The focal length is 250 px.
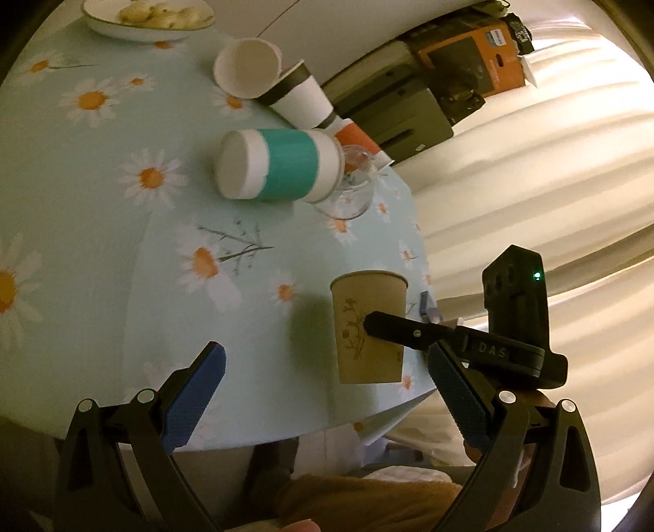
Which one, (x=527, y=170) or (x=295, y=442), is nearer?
(x=295, y=442)

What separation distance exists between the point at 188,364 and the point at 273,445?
53.8cm

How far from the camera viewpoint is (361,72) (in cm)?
103.4

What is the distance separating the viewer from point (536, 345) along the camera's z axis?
0.439ft

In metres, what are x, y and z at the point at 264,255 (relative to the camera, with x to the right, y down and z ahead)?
(-0.053, -0.014, 0.205)

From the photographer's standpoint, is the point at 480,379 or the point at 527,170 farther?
the point at 527,170

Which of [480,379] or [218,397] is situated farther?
[218,397]

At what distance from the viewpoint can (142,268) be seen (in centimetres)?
12.3

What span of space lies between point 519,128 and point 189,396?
1.389 m

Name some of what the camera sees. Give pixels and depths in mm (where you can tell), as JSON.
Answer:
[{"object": "teal-banded cup", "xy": [278, 170], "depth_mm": 169}, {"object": "white cup", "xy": [245, 68], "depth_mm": 194}, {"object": "black-banded cup", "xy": [300, 98], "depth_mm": 242}, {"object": "plate", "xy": [135, 30]}, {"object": "glass", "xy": [350, 192]}]

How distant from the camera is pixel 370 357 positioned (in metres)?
0.176

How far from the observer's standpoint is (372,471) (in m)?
0.620

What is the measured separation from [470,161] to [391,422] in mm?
1135

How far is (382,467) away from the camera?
67.1 cm

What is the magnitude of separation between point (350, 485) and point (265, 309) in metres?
0.417

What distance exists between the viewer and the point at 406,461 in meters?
0.811

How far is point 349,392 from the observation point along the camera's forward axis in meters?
0.234

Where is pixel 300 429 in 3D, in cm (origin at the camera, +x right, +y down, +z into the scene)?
(-2.3, 12.6, 17.6)
